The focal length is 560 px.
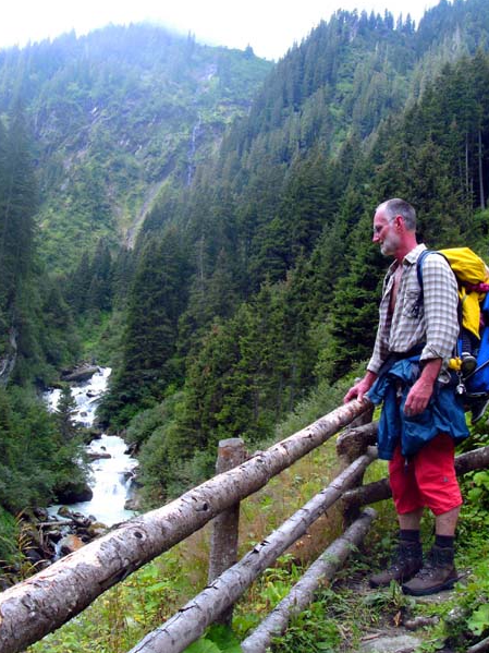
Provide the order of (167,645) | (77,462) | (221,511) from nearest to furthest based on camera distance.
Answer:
(167,645) < (221,511) < (77,462)

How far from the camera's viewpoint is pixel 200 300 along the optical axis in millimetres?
58851

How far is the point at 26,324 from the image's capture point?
59501 millimetres

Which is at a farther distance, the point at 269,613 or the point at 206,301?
the point at 206,301

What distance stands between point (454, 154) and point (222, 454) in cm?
5446

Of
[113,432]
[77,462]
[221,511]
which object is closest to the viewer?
[221,511]

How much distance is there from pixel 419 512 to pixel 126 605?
2.54 metres

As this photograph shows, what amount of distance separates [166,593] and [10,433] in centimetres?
3512

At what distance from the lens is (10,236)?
6059cm

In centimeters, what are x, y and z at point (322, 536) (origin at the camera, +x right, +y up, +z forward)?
(68, -182, 490)

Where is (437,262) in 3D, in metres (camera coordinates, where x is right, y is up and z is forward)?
(1.31, 0.44, 3.74)

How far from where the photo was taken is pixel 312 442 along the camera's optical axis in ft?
13.4

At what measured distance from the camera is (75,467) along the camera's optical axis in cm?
3850

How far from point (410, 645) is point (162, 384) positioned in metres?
55.2

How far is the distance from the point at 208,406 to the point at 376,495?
1212 inches

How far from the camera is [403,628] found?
361 cm

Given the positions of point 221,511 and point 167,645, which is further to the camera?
point 221,511

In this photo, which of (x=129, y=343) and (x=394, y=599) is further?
(x=129, y=343)

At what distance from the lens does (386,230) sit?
401 cm

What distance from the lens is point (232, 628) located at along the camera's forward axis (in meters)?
3.39

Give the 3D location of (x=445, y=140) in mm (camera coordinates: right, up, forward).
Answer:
(19351, 17887, 52448)

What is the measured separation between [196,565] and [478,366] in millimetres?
3000

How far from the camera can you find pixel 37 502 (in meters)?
33.3
